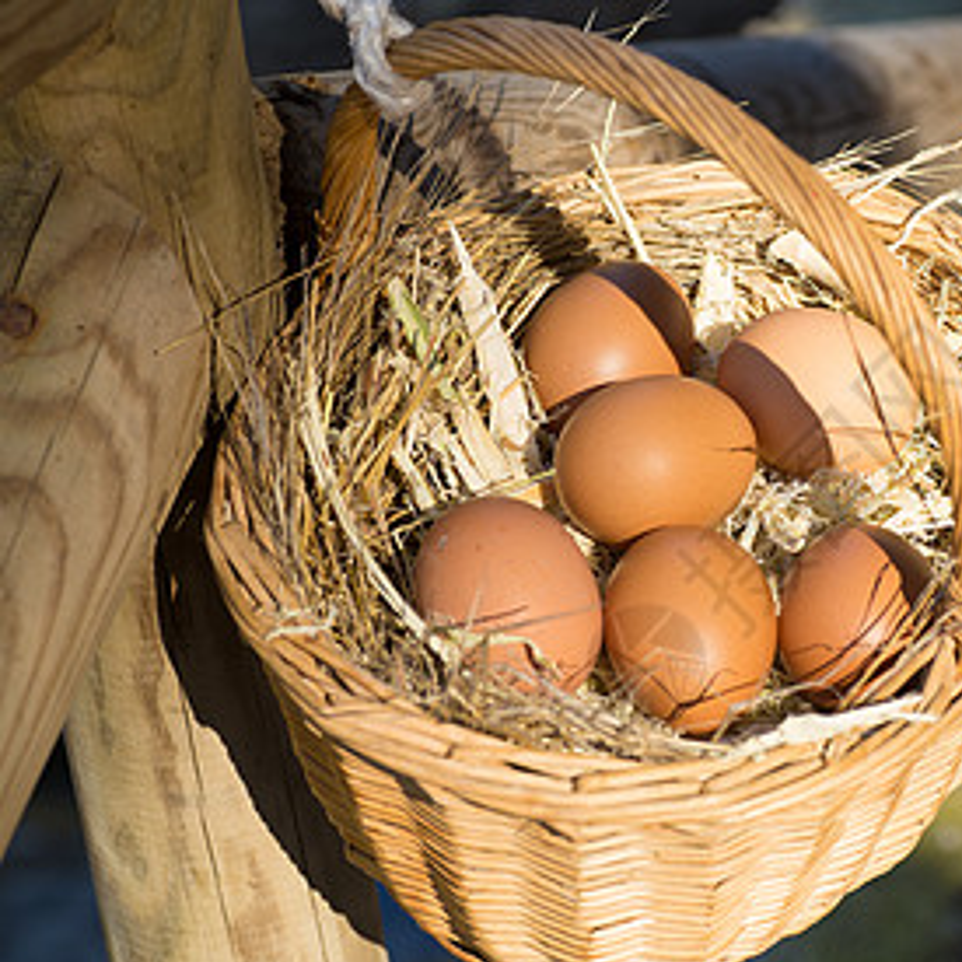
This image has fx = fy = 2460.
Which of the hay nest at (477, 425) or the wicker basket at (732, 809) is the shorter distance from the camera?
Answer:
The wicker basket.
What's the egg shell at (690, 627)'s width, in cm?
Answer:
4.4 cm.
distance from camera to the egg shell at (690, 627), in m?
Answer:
0.629 m.
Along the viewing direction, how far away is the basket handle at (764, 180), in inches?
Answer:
22.2 in.
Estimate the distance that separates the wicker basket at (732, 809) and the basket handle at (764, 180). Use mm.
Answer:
144 mm.
